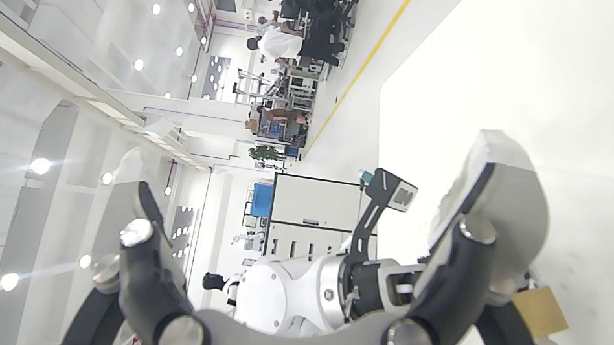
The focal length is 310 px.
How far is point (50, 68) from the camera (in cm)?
295.4
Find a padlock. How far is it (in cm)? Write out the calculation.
Pixel: (541, 311)
Endpoints: (528, 289), (551, 334)
Apparent size = sqrt((551 - 528)^2 + (334 - 289)^2) = 51 px
Physical size ≈ 3.6 cm
Distance = focal length * physical size / apparent size = 310 * 3.6 / 51 = 21.9 cm
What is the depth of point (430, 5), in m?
2.149
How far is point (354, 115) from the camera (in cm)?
373.8
